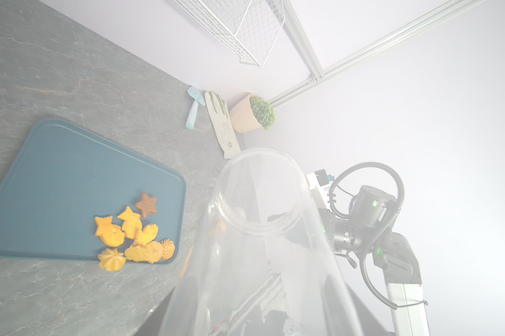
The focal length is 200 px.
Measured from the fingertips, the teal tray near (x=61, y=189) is 40.8 cm away.
